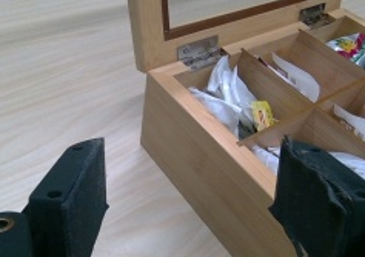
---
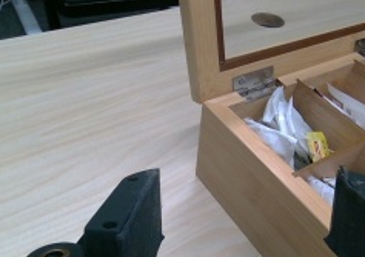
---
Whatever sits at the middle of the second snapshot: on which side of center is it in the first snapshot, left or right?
Left
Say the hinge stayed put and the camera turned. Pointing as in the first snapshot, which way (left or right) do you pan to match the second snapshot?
Left
